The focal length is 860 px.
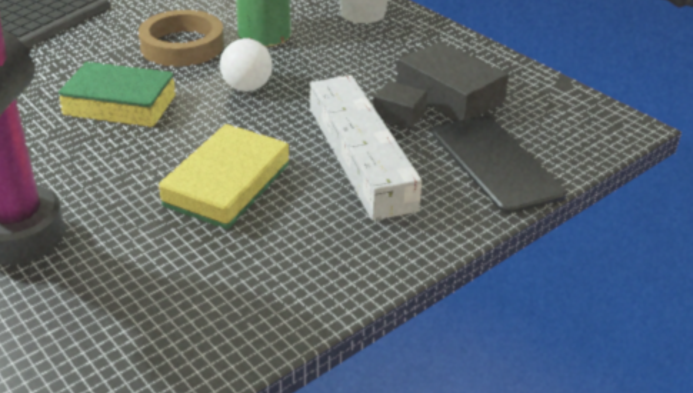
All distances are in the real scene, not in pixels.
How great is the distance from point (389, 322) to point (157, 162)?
0.964 ft

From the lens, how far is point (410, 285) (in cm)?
71.5

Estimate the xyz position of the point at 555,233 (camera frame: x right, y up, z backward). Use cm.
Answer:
(50.1, -8.9, -210.3)

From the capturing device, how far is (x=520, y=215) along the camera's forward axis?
31.16 inches

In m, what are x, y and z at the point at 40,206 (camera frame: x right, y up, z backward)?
(-0.263, -0.009, -0.727)

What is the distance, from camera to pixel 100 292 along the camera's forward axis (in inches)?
27.46

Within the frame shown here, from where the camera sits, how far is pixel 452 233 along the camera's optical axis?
0.768 meters

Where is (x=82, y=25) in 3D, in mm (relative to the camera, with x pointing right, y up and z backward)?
(-336, 218, -1069)

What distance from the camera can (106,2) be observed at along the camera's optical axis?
1.096m

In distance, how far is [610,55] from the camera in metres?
2.818

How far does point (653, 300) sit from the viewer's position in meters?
1.933

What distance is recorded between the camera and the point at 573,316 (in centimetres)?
188.7

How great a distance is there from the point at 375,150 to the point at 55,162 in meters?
0.317

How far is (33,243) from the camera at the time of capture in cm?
71.0
